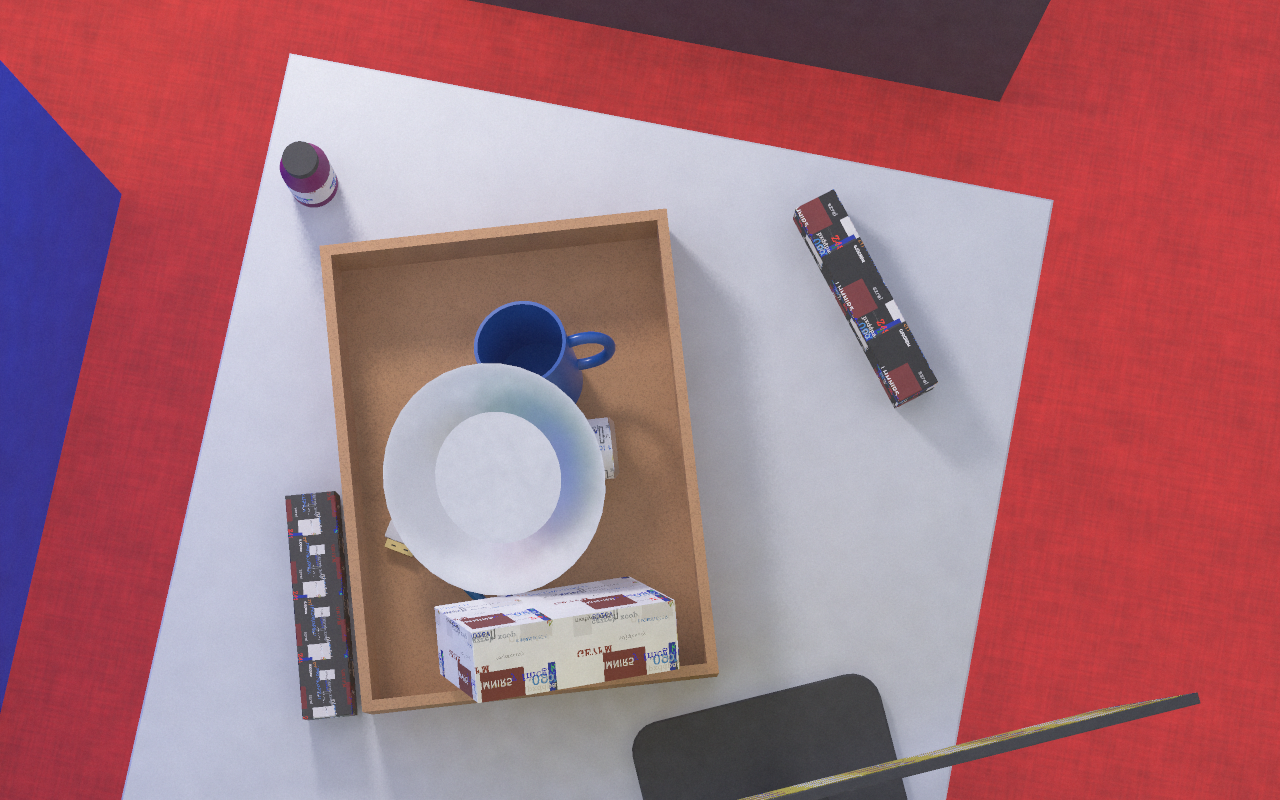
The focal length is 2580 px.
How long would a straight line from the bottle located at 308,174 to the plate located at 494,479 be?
31 cm
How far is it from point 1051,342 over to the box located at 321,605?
127 cm
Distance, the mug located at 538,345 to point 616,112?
101 cm
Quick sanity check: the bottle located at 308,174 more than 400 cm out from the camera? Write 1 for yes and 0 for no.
0
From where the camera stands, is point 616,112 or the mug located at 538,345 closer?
the mug located at 538,345
